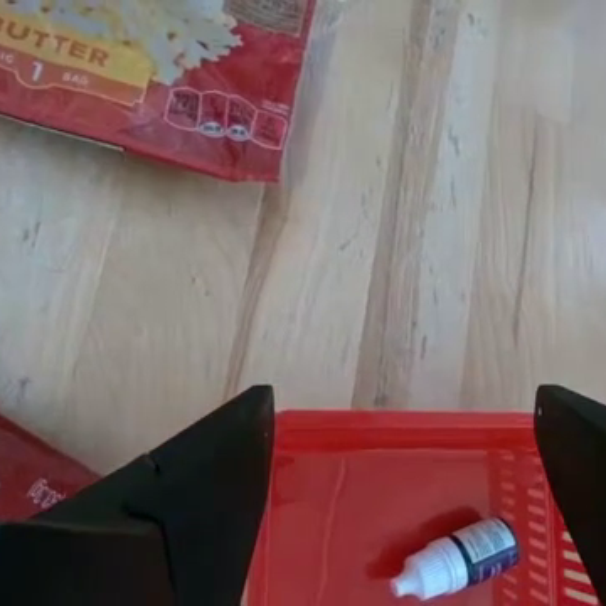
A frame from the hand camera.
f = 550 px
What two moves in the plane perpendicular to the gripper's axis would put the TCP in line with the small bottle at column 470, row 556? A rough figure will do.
Translate 3 centimeters right and 9 centimeters down.
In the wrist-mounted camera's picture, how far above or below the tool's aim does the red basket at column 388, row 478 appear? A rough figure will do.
The red basket at column 388, row 478 is 7 centimeters down.
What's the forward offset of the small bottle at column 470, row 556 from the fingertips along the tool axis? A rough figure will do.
5 centimeters more.
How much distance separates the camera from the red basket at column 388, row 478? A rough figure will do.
About 20 centimeters.
